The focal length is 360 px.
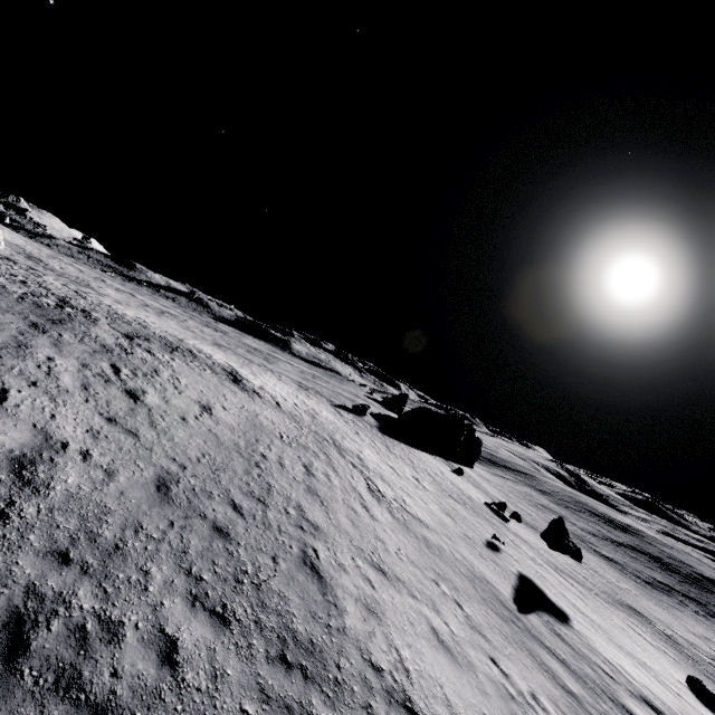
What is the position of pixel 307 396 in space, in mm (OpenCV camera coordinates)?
(-4954, 3841, 35625)

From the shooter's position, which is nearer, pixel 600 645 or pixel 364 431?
pixel 600 645

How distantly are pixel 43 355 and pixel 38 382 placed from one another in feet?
7.26

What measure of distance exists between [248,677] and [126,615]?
2.17m

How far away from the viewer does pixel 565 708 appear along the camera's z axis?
1029cm

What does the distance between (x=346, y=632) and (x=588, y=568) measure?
157 feet

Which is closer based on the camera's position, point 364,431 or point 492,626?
point 492,626

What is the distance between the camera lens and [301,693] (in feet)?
19.6

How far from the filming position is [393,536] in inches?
564

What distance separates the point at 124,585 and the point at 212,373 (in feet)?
53.2

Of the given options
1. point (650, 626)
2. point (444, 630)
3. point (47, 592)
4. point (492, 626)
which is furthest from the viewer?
point (650, 626)

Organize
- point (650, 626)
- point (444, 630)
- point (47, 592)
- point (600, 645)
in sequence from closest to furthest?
point (47, 592) < point (444, 630) < point (600, 645) < point (650, 626)

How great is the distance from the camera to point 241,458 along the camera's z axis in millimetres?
12375

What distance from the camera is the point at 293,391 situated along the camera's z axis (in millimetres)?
33406

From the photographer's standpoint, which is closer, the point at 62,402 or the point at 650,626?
the point at 62,402

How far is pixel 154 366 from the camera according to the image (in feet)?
53.5

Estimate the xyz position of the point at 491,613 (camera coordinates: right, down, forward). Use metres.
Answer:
(5.00, 9.61, 13.40)

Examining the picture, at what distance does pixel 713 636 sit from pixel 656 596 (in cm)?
581

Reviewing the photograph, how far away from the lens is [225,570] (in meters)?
7.42

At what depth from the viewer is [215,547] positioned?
782cm

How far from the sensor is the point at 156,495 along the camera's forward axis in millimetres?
8297

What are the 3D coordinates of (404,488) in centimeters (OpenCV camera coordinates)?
(297, 822, 2238)

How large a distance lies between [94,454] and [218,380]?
1208 cm
